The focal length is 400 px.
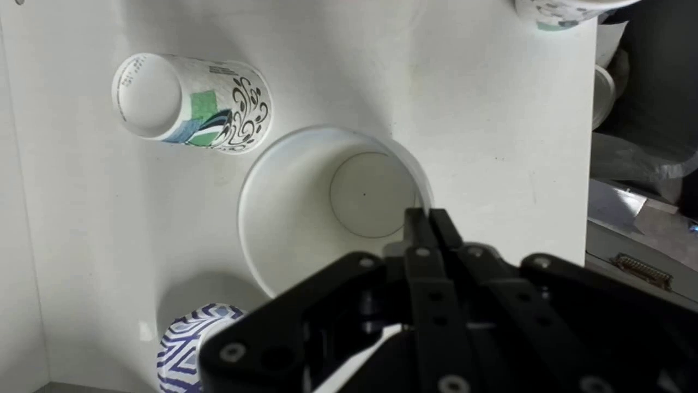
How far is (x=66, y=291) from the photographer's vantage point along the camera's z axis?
0.472 metres

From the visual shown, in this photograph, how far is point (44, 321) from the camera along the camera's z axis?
487 millimetres

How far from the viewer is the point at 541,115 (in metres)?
0.326

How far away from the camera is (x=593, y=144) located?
0.630 meters

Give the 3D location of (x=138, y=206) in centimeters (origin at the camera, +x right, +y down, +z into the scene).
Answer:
(-23.0, 0.9, 43.1)

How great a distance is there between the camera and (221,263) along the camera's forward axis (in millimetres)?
417

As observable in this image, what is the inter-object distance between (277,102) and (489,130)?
0.193 meters

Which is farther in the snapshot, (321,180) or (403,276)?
(321,180)

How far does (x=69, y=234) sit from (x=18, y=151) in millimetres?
110

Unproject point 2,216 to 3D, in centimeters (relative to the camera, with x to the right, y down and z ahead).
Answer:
(-38.6, 2.1, 44.2)

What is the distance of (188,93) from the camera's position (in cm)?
27.7

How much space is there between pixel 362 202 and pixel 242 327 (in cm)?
17.3

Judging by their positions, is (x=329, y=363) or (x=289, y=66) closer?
(x=329, y=363)

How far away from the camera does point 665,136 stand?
2.066 feet

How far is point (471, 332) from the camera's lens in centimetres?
9.2

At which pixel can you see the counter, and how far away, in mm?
[491,108], 334 mm

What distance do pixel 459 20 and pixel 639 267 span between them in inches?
12.04

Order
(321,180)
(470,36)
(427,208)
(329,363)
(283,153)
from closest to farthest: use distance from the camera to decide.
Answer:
1. (329,363)
2. (427,208)
3. (283,153)
4. (321,180)
5. (470,36)
